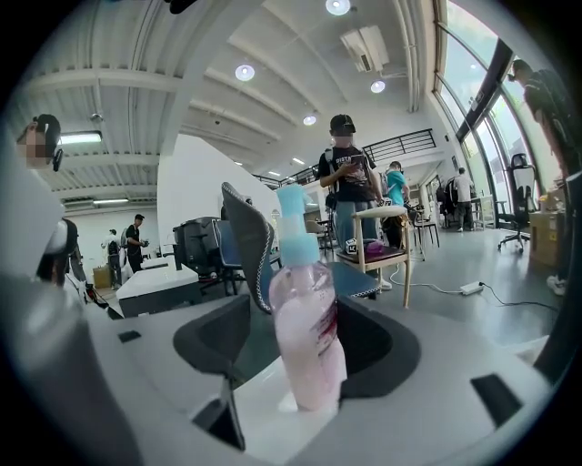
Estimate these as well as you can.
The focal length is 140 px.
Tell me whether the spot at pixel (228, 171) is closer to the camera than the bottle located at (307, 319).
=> Nope
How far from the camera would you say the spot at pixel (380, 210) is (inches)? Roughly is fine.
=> That's 24 inches.
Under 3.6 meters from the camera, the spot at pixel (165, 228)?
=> Yep
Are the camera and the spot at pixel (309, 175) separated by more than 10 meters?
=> Nope
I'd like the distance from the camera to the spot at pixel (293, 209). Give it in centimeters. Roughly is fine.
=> It's about 9 centimeters away.
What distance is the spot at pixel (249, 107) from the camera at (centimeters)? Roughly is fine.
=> 438 centimeters.
